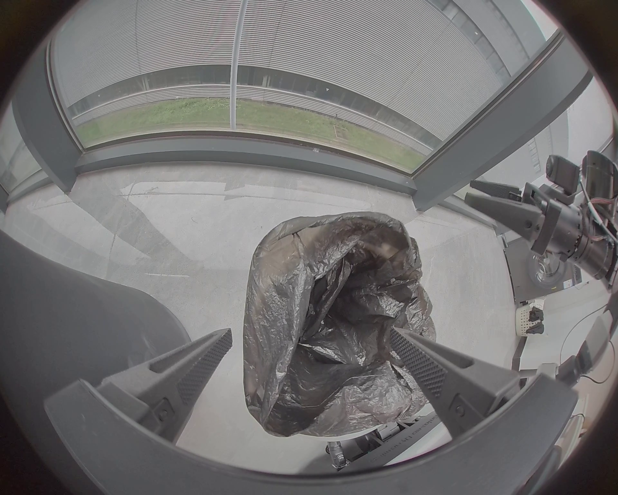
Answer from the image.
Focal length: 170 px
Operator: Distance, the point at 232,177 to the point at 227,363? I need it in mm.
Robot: 470 mm.
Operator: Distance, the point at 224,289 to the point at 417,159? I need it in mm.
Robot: 816 mm.
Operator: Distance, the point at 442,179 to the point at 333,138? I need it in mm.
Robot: 450 mm.
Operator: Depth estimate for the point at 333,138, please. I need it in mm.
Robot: 493 mm.
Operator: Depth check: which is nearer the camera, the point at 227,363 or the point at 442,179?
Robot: The point at 227,363.
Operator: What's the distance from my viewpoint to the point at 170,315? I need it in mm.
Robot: 253 mm.
